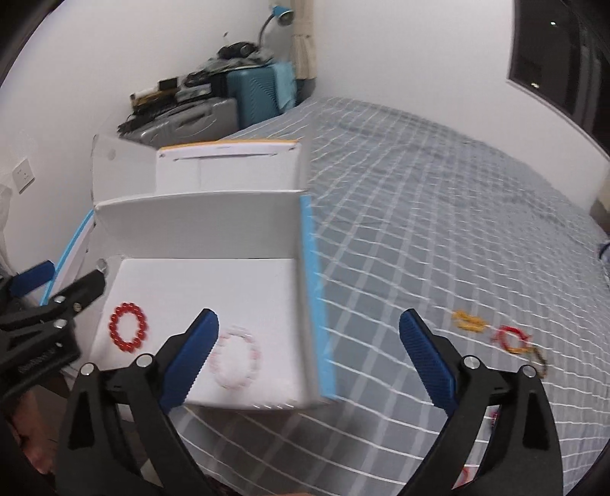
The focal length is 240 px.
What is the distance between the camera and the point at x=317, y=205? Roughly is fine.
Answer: 46 cm.
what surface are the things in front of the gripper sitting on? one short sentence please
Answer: they're on a bed with a grey checked cover.
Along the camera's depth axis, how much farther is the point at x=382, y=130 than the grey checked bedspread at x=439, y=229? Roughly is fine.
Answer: 37 cm.
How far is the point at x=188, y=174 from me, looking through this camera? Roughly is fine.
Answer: 46 cm.
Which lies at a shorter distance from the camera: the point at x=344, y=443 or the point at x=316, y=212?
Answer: The point at x=344, y=443.
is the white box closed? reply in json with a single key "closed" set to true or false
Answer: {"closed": false}
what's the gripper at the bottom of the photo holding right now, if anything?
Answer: nothing, its jaws are empty
